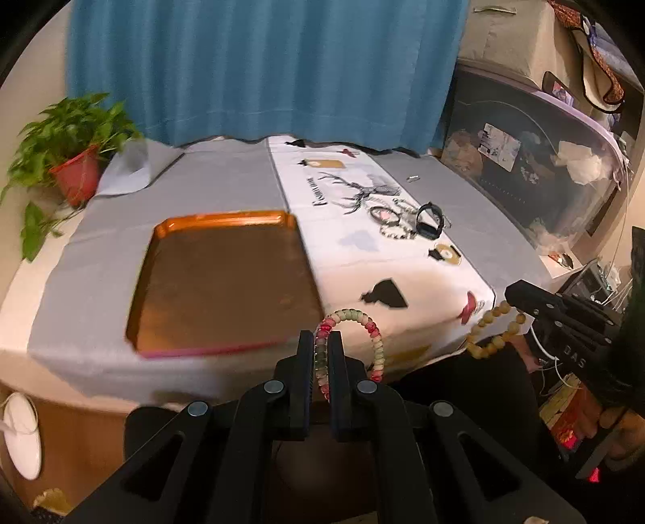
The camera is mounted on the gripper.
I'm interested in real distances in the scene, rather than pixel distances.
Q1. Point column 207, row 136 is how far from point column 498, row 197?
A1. Just about 37.4 inches.

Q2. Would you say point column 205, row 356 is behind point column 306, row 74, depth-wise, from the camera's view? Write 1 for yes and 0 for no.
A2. 0

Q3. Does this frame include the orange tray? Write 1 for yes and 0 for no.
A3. 1

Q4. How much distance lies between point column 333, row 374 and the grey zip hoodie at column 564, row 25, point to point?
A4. The camera can't see the grey zip hoodie from here.

